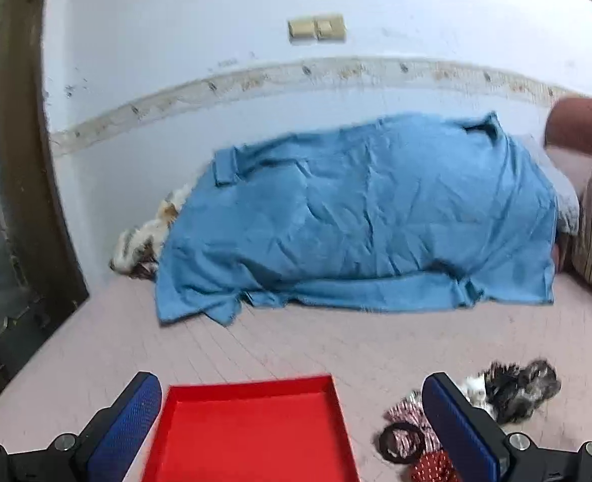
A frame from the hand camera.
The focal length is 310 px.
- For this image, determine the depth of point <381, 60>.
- About 81.0 cm
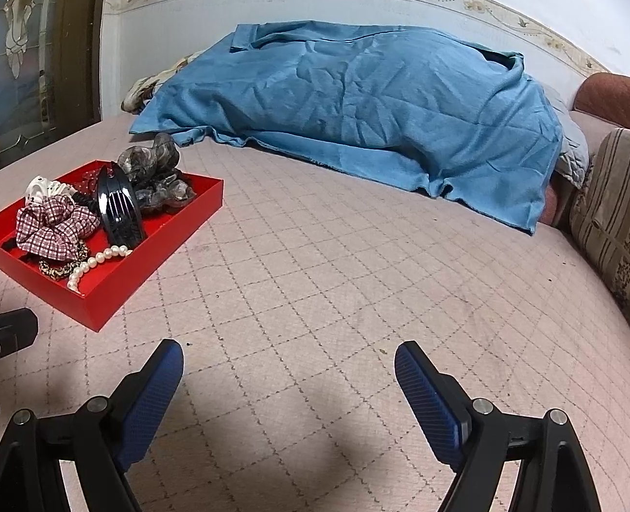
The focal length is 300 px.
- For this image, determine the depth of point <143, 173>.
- About 28.6 cm
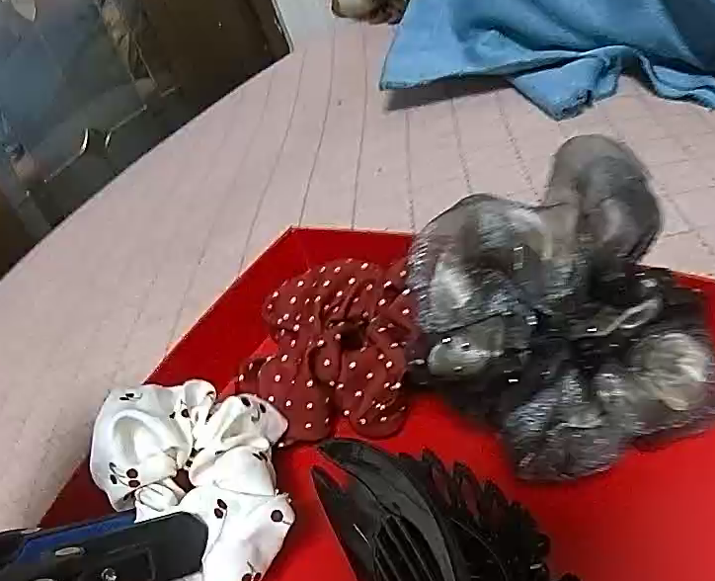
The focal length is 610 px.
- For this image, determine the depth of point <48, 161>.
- About 89.5 cm
